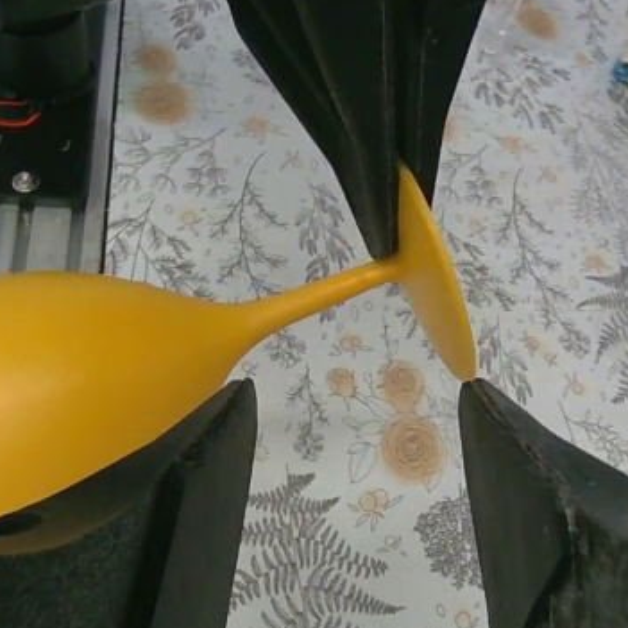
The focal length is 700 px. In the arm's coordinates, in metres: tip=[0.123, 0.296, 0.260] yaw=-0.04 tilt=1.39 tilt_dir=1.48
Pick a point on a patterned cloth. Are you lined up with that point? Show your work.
Patterned cloth: at (358, 623)
Going straight down, the gripper lands at: (242, 571)
Gap right in the image ~ 0.063 m
Gap up in the image ~ -0.023 m
Image right, in the arm's axes = (cos(yaw), sin(yaw)) = (cos(-0.04), sin(-0.04)) = (0.999, -0.040)
Image up, in the arm's axes = (-sin(yaw), cos(yaw)) = (0.040, 0.999)
Move = gap right * image right + gap up * image up = 0.063 * (0.999, -0.040) + (-0.023) * (0.040, 0.999) = (0.062, -0.025) m
Target = tip + move = (0.123, 0.296) + (0.062, -0.025) = (0.185, 0.271) m
Distance to move = sqrt(0.062**2 + (-0.025)**2) = 0.067 m
Lined up (within 0.02 m)? 0.067 >= 0.02, so no
